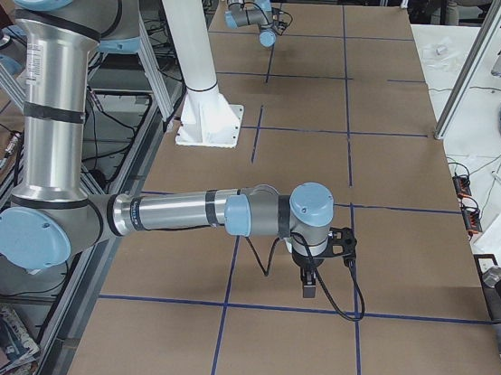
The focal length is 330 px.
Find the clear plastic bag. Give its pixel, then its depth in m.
(440, 56), 1.948 m
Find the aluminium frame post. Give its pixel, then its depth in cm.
(495, 16), 102.1 cm
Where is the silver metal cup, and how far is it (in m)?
(491, 276), 1.084 m
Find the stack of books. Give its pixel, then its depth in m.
(19, 351), 1.519 m
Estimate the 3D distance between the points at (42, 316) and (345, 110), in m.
1.843
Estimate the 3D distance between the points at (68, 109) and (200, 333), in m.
0.677
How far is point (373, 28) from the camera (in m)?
1.986
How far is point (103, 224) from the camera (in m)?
0.701
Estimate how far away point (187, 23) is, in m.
1.070
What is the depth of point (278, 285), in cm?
105.7
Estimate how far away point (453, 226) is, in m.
1.185
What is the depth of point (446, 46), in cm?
196.4
